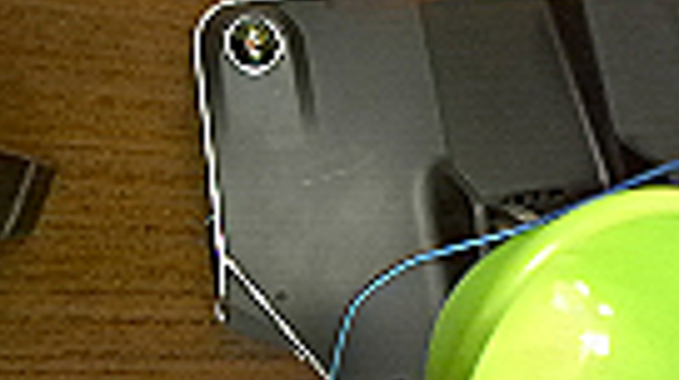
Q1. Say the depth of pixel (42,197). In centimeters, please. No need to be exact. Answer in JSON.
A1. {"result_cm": 67}

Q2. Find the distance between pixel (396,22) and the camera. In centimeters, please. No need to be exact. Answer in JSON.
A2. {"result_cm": 46}

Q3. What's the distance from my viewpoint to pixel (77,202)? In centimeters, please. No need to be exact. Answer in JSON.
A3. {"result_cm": 66}

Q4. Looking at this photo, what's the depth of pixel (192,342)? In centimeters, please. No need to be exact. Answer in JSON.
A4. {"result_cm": 66}

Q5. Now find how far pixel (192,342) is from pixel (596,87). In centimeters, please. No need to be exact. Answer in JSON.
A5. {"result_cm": 63}

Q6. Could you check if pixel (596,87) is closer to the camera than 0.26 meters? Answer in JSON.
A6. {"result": false}

